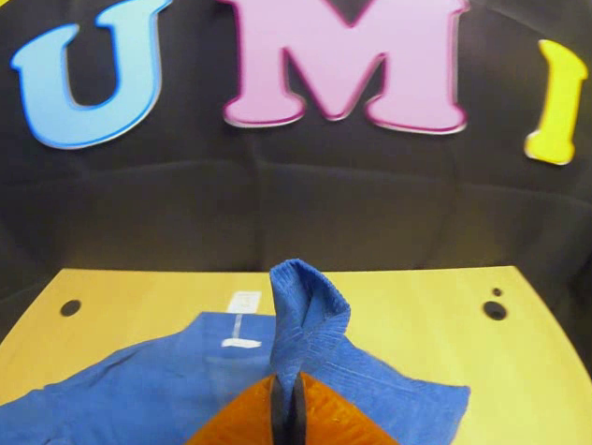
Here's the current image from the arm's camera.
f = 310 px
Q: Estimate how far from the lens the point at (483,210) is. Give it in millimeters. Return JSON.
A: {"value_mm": 498}
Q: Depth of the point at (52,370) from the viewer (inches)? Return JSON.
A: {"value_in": 12.6}
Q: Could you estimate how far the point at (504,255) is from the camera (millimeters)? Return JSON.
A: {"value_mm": 566}
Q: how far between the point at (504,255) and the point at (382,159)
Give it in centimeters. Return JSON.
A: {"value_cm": 40.7}
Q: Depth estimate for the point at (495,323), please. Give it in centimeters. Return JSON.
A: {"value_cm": 42.7}
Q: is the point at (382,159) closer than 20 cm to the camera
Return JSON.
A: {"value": false}
